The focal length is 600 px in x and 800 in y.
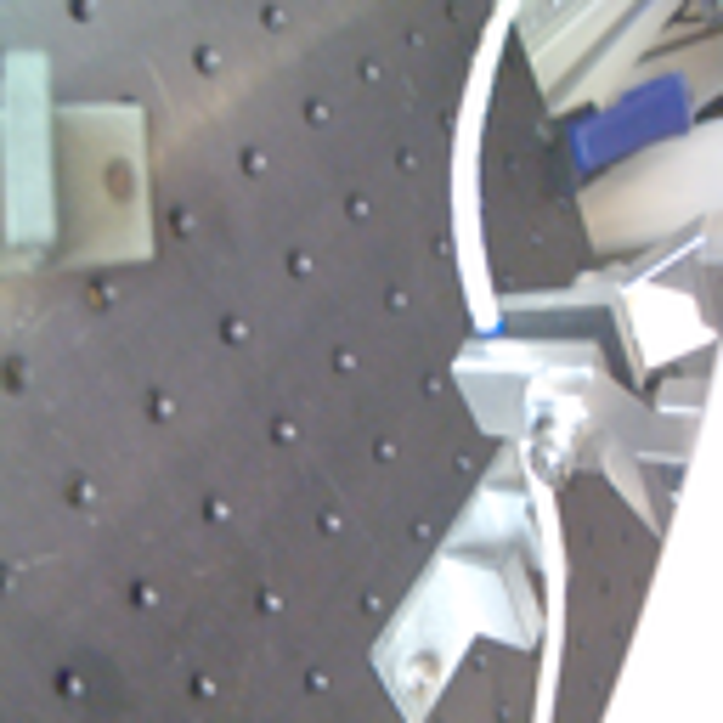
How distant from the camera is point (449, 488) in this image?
19.1 cm

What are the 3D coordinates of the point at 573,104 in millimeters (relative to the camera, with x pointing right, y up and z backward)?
(104, 95, -269)

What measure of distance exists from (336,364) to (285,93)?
5.9cm

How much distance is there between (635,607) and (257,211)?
0.23m

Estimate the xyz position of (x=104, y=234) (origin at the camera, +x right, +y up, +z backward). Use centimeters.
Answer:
(-5.7, 2.2, -12.7)

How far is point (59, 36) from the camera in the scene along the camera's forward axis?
0.12 m

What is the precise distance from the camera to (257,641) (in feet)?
0.49

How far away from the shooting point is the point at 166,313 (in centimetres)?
13.8

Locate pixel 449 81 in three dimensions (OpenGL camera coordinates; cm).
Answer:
(3.1, 7.3, -19.6)

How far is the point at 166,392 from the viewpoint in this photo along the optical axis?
138mm

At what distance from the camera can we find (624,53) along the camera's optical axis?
30.0 cm

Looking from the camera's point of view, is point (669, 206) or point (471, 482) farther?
point (669, 206)

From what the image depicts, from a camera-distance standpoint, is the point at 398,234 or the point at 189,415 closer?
the point at 189,415

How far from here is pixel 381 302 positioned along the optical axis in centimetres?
17.6

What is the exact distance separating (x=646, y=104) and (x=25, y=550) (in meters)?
0.25

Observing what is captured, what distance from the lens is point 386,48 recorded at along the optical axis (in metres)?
0.18

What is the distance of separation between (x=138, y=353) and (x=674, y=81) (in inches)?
9.07

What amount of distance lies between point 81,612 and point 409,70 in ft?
0.50

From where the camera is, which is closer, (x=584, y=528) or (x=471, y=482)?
(x=471, y=482)

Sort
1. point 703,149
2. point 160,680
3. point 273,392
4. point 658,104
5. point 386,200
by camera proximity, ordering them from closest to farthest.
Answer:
point 160,680
point 273,392
point 386,200
point 658,104
point 703,149

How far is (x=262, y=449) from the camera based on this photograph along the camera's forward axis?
0.15 metres

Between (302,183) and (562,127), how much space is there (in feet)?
0.41

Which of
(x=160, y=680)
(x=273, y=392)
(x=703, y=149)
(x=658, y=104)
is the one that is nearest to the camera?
(x=160, y=680)
